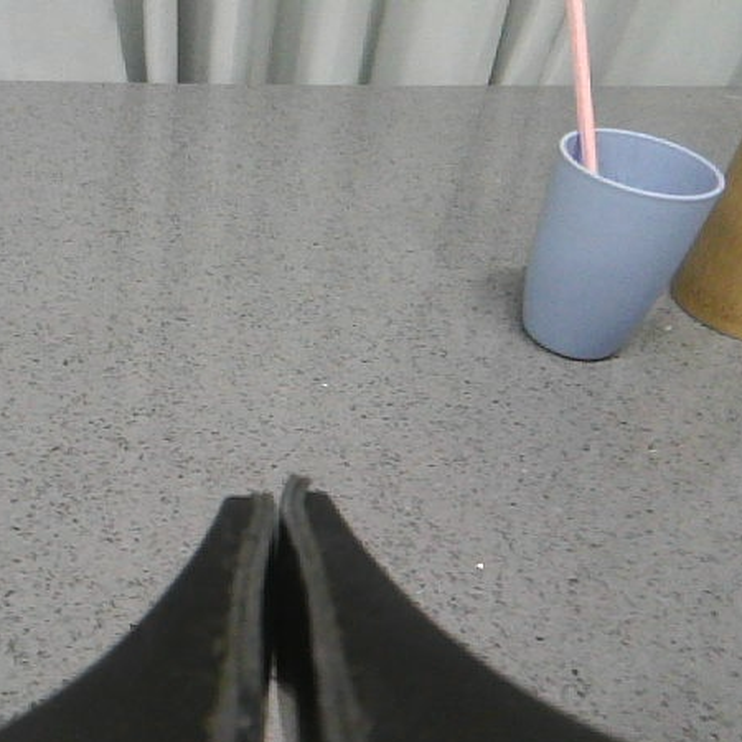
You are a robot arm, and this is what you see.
Query: Roughly how long would you say the blue cup is?
Result: 118 millimeters.
